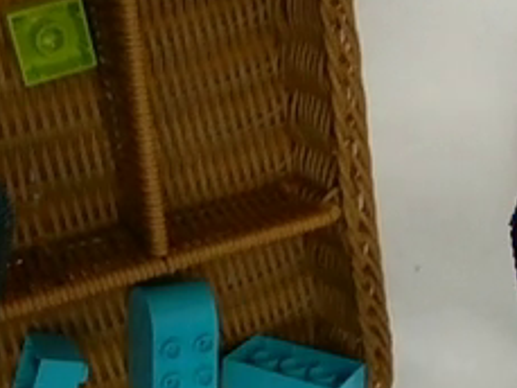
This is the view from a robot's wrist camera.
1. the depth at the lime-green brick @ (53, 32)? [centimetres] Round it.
~38 cm.
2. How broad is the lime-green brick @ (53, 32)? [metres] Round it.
~0.03 m.
